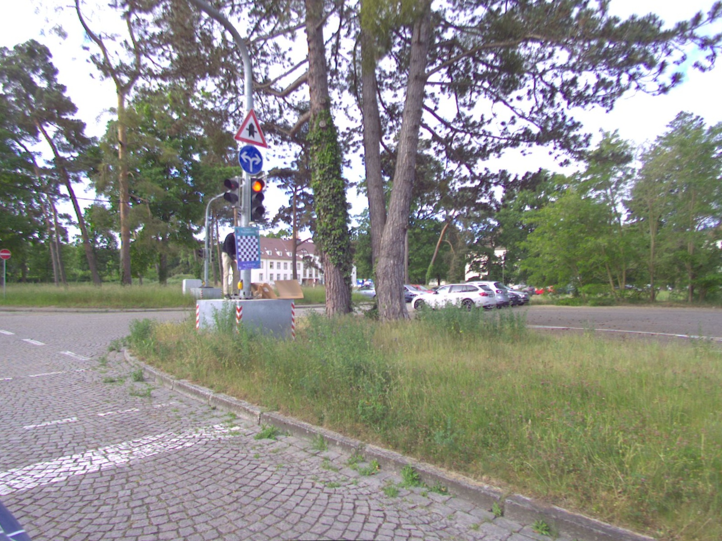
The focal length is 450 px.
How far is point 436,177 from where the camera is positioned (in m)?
17.0

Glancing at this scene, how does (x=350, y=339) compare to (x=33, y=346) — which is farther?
(x=33, y=346)

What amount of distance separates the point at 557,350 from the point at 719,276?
22.1 meters

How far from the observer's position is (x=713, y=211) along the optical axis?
76.2 feet

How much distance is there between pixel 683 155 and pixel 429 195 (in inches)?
793

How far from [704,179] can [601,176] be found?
16.2 ft

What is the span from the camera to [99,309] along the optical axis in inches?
976

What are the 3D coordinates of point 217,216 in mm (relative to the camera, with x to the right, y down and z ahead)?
(-25211, -9155, 77585)

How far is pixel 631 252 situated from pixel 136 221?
2882cm

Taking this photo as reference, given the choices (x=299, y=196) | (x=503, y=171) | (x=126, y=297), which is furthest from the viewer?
(x=299, y=196)

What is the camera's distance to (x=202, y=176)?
37885 mm

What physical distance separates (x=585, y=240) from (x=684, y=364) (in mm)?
22687

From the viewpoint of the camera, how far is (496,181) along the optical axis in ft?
50.6

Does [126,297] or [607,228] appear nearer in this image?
[126,297]

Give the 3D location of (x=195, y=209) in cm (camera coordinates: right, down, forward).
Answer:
(-1449, -518, 3854)

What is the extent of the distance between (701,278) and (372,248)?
22.6 m

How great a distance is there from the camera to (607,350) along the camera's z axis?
7.38 metres

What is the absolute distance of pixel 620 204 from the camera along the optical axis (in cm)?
2610

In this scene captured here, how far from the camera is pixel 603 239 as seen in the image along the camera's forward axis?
25170 millimetres

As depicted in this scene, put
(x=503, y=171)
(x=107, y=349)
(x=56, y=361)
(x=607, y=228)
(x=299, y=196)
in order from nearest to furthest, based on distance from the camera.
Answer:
1. (x=56, y=361)
2. (x=107, y=349)
3. (x=503, y=171)
4. (x=607, y=228)
5. (x=299, y=196)

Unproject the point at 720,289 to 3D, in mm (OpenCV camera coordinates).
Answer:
(19665, 1021, 25769)

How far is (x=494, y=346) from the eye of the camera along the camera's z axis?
304 inches

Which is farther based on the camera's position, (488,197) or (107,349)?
(488,197)
